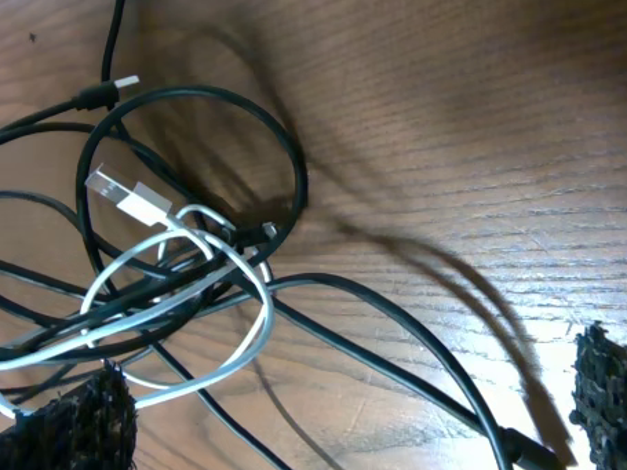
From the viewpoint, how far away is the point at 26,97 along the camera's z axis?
345mm

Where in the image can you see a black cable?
[454, 372]

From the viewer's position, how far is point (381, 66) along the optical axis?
163 millimetres

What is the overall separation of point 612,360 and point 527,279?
0.204 feet

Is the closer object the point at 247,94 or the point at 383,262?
the point at 383,262

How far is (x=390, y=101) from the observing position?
0.16 m

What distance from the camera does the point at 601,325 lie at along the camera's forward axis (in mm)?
134

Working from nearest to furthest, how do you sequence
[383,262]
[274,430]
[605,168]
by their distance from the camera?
[605,168], [383,262], [274,430]

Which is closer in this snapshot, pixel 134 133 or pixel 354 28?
pixel 354 28

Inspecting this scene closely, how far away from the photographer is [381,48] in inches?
6.35

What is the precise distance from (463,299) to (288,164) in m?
0.09

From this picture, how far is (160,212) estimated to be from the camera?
0.652 feet

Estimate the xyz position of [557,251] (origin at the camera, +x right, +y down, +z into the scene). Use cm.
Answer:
(7.8, 0.5, 13.8)

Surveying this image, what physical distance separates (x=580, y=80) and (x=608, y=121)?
0.01m

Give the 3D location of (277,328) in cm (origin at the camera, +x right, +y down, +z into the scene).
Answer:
(-1.7, 4.7, 22.4)

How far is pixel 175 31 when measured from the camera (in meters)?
0.23

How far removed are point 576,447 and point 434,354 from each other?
82 millimetres

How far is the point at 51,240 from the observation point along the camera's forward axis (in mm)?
366
